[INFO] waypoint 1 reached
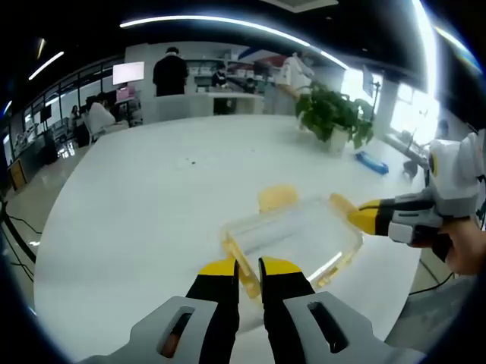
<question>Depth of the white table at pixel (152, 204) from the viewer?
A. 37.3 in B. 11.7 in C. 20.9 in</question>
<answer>B</answer>
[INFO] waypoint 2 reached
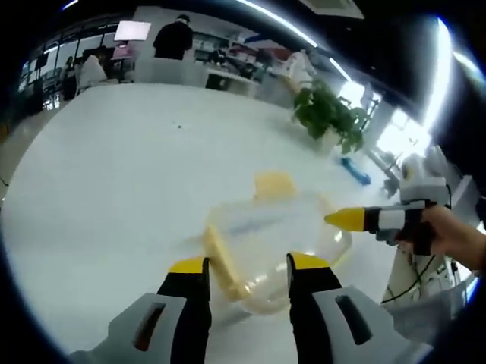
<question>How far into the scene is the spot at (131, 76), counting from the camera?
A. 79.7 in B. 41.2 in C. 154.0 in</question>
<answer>A</answer>
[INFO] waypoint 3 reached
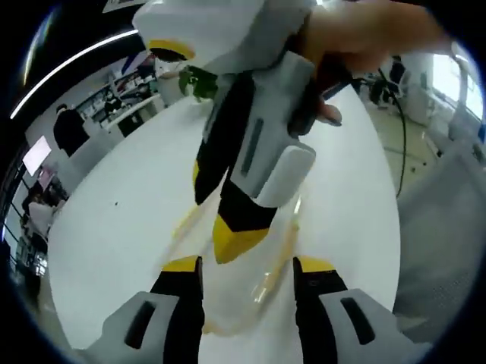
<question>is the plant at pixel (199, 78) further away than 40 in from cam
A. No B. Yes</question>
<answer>A</answer>
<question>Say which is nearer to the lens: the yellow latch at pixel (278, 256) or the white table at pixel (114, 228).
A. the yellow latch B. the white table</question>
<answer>A</answer>
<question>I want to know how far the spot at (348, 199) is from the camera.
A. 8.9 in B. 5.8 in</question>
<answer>A</answer>
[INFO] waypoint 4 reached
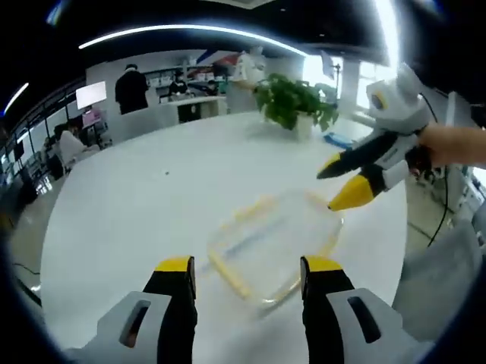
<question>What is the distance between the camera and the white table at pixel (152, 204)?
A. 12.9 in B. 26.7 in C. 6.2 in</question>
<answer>A</answer>
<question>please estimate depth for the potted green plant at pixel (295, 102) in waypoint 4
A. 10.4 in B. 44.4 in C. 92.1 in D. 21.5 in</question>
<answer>D</answer>
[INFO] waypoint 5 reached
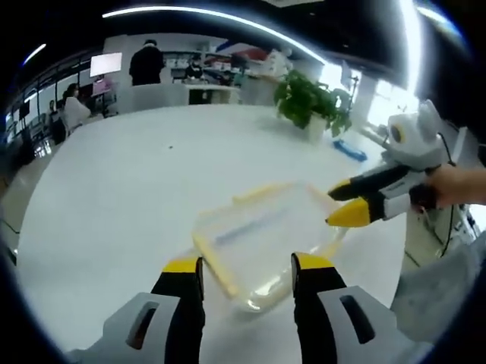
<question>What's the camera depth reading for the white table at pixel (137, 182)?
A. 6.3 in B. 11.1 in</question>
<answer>B</answer>
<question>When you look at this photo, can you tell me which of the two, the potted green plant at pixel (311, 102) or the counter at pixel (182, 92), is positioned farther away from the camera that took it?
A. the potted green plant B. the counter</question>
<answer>B</answer>
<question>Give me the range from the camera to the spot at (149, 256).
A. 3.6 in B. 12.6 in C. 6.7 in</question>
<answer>C</answer>
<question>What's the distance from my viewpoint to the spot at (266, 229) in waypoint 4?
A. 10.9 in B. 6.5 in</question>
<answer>A</answer>
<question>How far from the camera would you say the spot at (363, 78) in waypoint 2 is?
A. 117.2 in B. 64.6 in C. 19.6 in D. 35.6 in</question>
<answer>A</answer>
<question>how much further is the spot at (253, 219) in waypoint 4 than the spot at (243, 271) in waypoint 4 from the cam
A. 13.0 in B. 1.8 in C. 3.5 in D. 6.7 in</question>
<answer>C</answer>
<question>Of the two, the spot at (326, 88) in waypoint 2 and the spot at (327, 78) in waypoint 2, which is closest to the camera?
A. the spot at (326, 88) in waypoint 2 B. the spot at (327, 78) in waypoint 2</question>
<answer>A</answer>
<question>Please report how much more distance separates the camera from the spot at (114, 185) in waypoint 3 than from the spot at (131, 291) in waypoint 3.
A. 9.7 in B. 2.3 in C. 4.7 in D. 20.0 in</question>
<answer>A</answer>
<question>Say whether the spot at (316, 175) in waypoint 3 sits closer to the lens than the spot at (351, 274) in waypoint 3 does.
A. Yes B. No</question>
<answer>B</answer>
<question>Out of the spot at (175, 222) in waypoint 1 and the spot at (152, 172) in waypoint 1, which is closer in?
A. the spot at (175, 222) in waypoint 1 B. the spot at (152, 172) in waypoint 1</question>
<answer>A</answer>
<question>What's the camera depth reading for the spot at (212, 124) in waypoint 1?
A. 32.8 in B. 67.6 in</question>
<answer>A</answer>
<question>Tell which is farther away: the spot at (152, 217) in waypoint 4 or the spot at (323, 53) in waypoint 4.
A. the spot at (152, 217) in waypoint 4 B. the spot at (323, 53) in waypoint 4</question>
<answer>B</answer>
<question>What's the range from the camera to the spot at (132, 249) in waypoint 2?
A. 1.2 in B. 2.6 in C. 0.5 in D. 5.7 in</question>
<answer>D</answer>
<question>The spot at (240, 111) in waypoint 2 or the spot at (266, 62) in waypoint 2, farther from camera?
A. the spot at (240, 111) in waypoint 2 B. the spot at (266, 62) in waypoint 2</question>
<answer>B</answer>
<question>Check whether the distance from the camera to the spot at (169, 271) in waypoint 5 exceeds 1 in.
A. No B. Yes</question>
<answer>B</answer>
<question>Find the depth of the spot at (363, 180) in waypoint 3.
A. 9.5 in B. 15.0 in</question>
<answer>A</answer>
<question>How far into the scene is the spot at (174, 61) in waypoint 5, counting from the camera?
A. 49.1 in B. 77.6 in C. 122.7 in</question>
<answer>C</answer>
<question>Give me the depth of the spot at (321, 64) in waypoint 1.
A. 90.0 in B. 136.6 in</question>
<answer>B</answer>
